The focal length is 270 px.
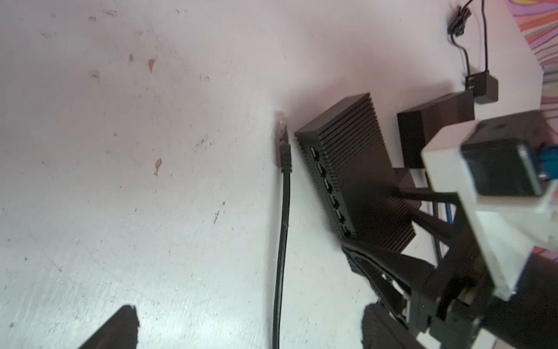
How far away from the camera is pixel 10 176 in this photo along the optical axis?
0.419 feet

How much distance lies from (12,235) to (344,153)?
22.5 cm

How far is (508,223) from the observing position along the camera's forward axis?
16.4 centimetres

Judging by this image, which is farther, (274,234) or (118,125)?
(274,234)

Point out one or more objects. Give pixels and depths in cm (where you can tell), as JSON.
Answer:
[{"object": "black cable", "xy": [279, 266]}, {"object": "plug", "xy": [281, 137], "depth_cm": 23.4}]

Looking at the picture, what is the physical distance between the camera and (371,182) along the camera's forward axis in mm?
246

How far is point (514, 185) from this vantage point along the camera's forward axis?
14.3cm

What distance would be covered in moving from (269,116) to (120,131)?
0.116m

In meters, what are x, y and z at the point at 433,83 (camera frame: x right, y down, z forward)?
(0.210, -0.118, 0.393)

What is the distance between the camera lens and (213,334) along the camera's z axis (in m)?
0.204

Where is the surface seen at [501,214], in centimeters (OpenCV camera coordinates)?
(11.9, 2.0, 16.0)

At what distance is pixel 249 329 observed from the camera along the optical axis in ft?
0.731

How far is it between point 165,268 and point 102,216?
53 millimetres

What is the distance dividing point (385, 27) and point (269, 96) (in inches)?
7.42

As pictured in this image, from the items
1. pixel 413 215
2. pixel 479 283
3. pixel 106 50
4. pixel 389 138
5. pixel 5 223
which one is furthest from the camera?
pixel 389 138

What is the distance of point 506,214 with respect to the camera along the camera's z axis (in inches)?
6.08

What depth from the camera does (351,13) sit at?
11.31 inches

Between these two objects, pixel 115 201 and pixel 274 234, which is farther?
pixel 274 234
